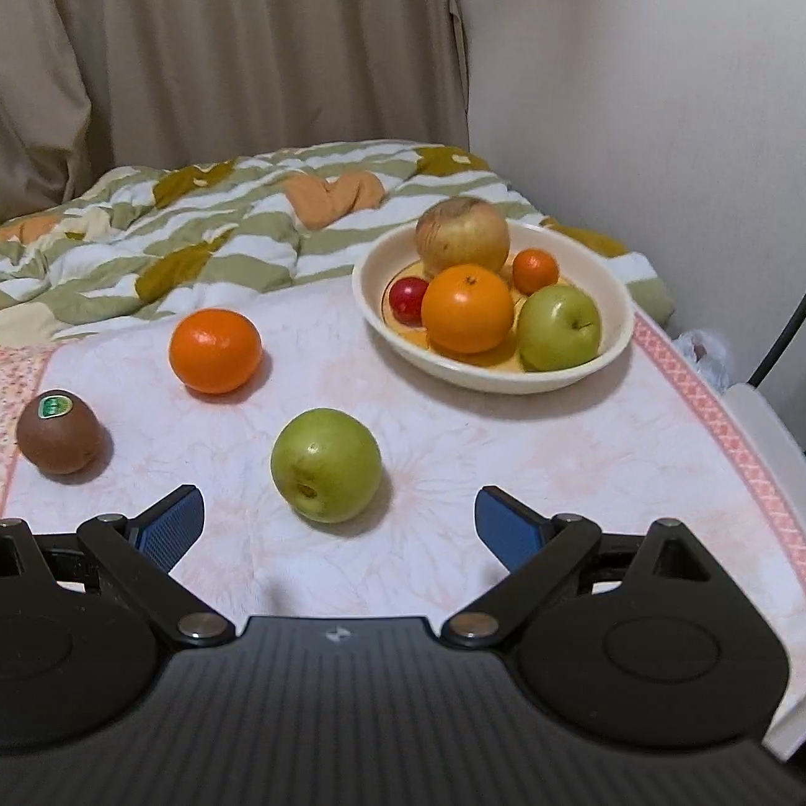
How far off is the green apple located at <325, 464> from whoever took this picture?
Roughly 19.5 cm.
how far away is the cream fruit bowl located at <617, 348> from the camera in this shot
Roughly 24.2 cm.
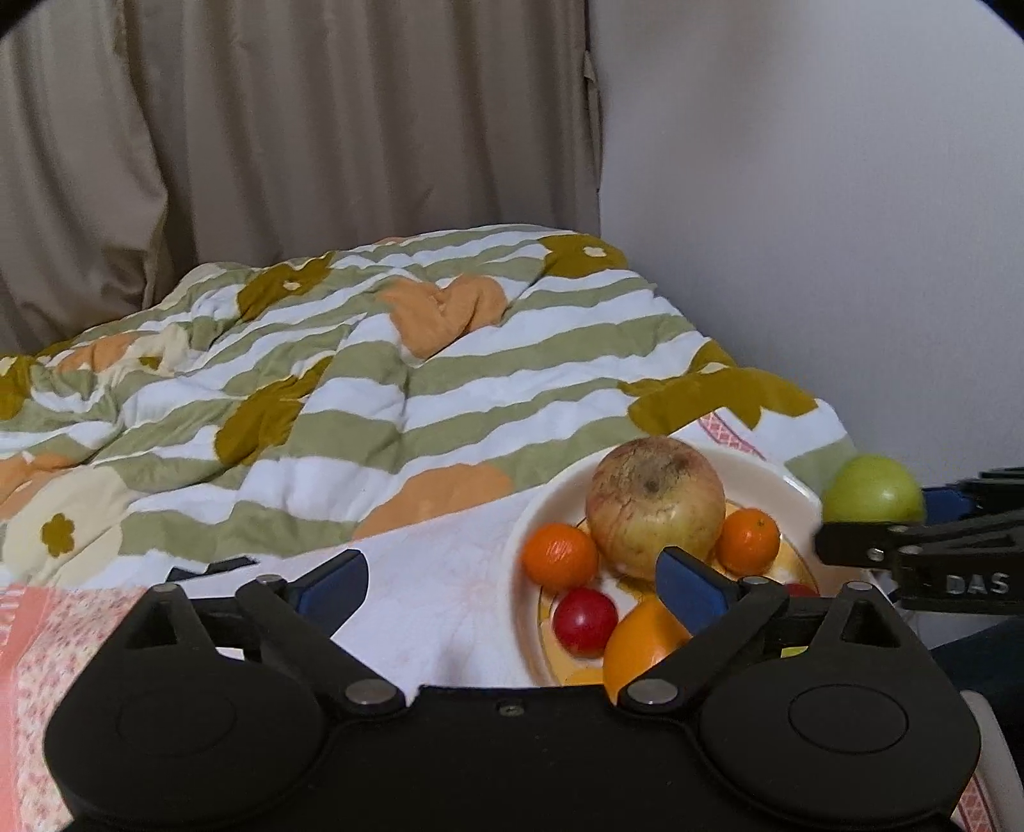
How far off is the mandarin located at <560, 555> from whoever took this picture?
Roughly 21.7 cm.
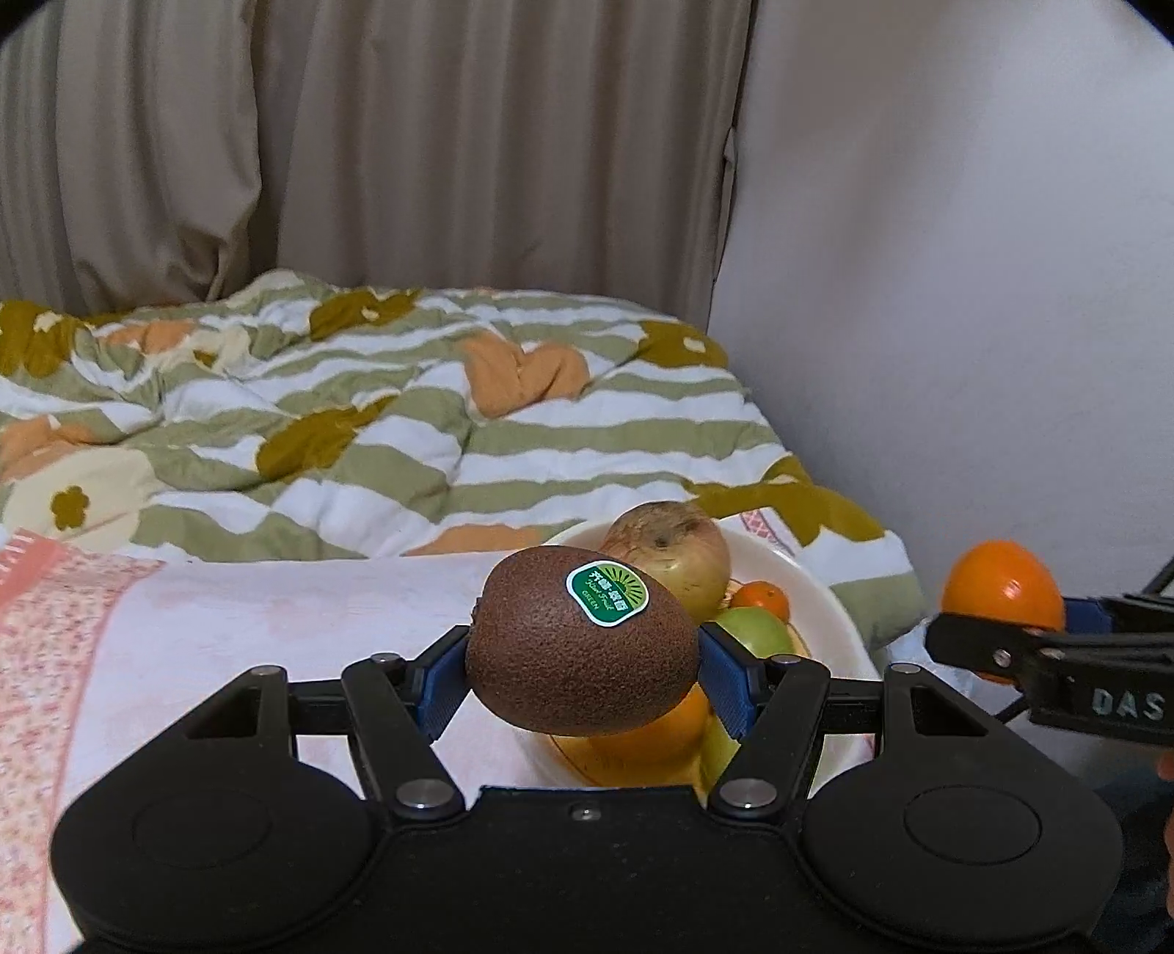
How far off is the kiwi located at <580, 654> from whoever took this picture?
Roughly 12.1 cm.
